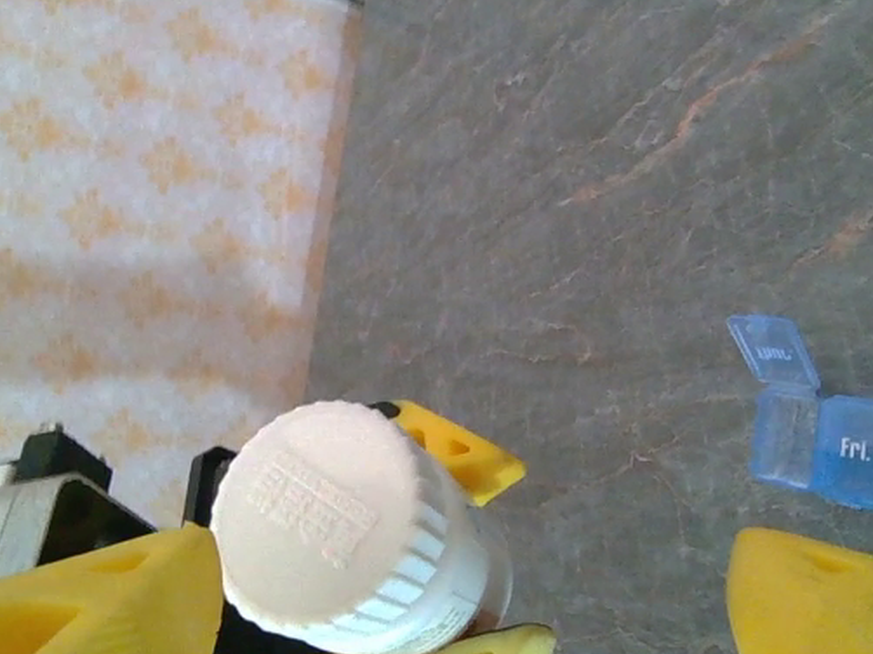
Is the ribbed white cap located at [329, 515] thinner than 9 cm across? Yes.
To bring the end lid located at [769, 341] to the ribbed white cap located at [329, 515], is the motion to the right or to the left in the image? Left.
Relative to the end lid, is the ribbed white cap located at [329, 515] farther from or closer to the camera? Closer.
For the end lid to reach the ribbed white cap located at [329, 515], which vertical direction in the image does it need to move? Down.
